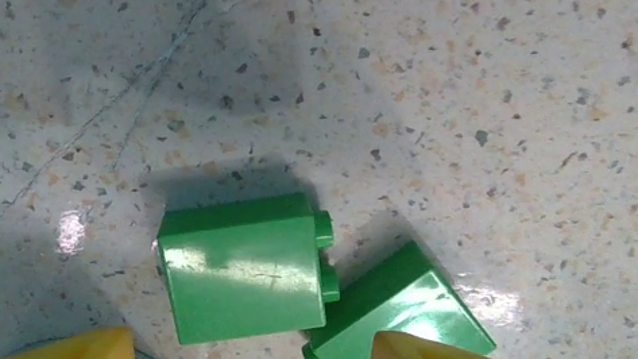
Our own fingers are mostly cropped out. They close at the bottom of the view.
Project the fingertip-to-studs-up green brick near column 246, row 270 vector onto the approach axis: how long is it?
A: 7.6 cm B: 3.6 cm C: 16.4 cm D: 1.7 cm
B
